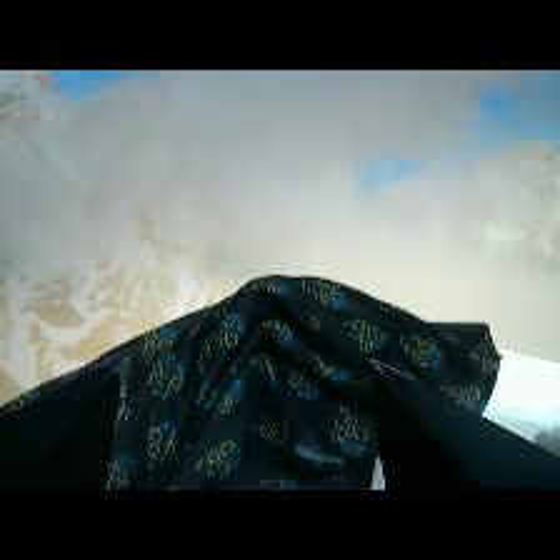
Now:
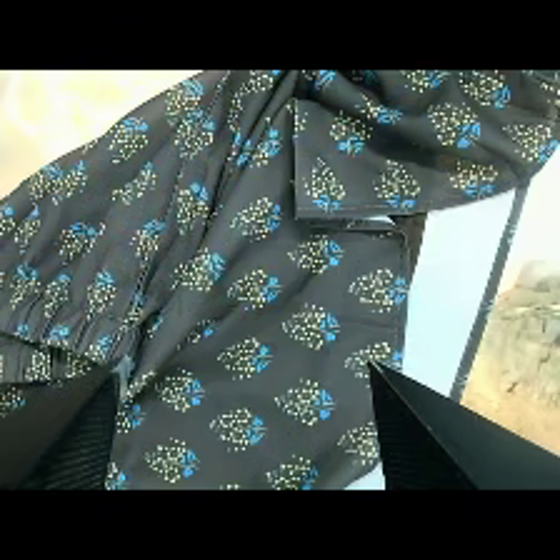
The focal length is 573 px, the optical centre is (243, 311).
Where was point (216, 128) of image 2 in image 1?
[189, 376]
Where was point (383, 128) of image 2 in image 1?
[338, 388]
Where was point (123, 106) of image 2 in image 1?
[107, 343]
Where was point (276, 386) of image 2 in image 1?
out of view
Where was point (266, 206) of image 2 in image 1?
[232, 453]
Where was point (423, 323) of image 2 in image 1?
out of view
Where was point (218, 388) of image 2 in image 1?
out of view
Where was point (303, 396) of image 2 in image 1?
out of view
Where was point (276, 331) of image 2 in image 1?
out of view
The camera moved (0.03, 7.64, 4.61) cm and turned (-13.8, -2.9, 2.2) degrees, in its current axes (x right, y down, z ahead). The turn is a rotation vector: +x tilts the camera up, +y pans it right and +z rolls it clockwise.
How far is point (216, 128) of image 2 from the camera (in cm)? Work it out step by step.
In image 1: (189, 376)
Lens distortion: small
With the camera's turn undone = (189, 376) rotated by (13.8, 2.9, -2.2) degrees = (218, 239)
Shift in y = 239 - 128 = 111 px
Pixels from centre = 239 - 311 = -72 px
Depth = (focal length × move down - pixels from centre × move ahead) / shift = (573 × 7.64 - (-72) × 4.61) / 111 = (4377.72 - (-331.92)) / 111 = 4709.64 / 111 = 42.4 cm
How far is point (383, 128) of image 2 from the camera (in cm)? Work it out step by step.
In image 1: (338, 388)
Lens distortion: small
With the camera's turn undone = (338, 388) rotated by (13.8, 2.9, -2.2) degrees = (368, 245)
Shift in y = 245 - 128 = 117 px
Pixels from centre = 245 - 311 = -66 px
Depth = (focal length × move down - pixels from centre × move ahead) / shift = (573 × 7.64 - (-66) × 4.61) / 117 = (4377.72 - (-304.26)) / 117 = 4681.98 / 117 = 40.0 cm
